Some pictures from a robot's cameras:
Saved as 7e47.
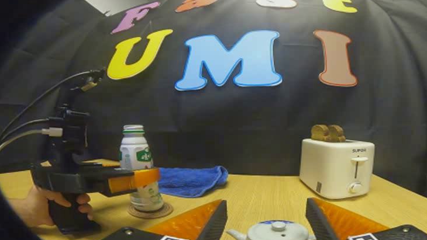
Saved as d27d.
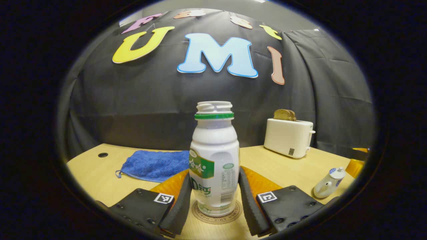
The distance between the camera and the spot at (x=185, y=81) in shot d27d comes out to 40 centimetres.
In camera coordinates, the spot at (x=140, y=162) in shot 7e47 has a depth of 27 centimetres.
